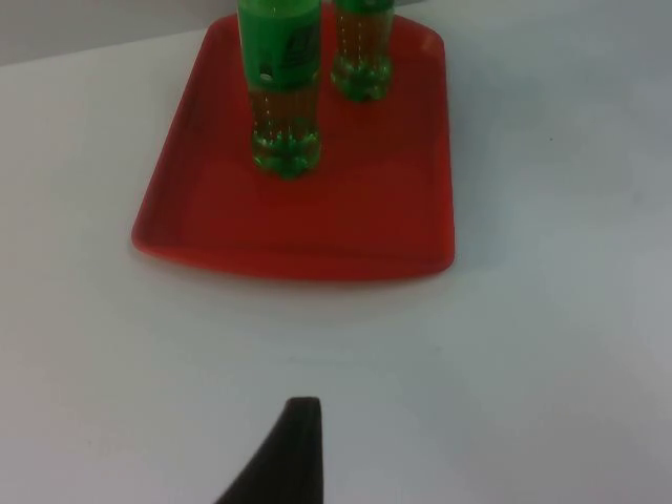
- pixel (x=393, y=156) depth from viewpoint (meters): 0.59
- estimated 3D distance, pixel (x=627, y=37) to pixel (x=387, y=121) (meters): 0.33
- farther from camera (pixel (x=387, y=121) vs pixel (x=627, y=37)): pixel (x=627, y=37)
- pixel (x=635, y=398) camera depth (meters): 0.44
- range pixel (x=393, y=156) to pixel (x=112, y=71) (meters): 0.31
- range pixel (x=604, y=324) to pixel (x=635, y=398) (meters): 0.06
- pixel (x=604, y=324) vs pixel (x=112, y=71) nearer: pixel (x=604, y=324)
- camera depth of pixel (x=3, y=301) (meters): 0.48
